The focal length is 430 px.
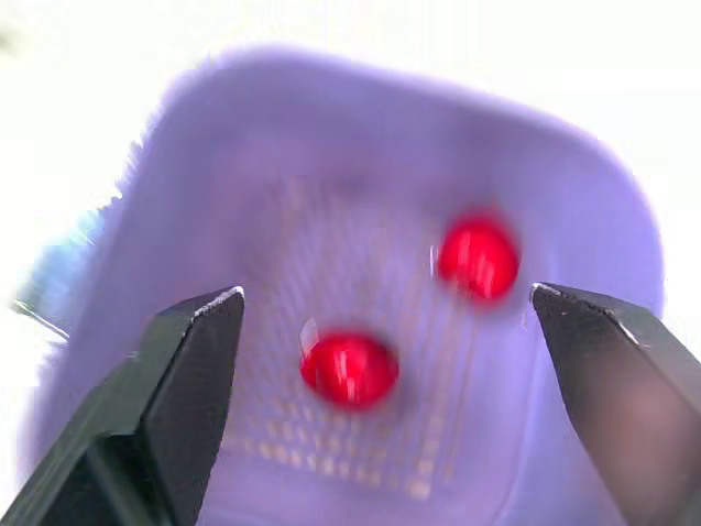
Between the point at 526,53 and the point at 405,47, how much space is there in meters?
0.059

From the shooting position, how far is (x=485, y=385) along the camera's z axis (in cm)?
15.6

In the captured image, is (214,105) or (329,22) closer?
(214,105)

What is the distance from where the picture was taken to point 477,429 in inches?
6.05

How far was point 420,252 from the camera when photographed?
167 mm

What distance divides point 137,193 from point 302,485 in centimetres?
12.0

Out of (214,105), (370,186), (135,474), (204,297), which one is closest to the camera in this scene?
(135,474)

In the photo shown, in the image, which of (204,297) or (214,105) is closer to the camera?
(204,297)

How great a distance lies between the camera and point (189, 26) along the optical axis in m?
0.196

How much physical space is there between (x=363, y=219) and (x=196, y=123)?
6.9 cm

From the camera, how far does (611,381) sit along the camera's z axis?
7.1 cm

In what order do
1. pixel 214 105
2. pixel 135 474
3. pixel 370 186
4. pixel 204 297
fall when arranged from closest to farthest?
pixel 135 474 → pixel 204 297 → pixel 214 105 → pixel 370 186

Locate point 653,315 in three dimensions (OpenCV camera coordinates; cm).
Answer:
(5.2, 0.9, 7.3)

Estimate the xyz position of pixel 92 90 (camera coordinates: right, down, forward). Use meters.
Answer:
(-0.113, -0.075, 0.187)

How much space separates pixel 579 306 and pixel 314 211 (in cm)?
10.9

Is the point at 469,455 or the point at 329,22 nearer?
the point at 469,455

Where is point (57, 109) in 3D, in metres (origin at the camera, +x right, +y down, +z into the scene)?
(-0.126, -0.066, 0.185)

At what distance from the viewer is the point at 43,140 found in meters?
0.181

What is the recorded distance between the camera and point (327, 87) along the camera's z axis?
0.128 meters

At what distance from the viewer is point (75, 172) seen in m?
0.178

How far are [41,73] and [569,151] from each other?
0.705 feet

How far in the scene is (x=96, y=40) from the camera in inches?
7.49

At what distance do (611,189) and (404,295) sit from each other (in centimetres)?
7.7
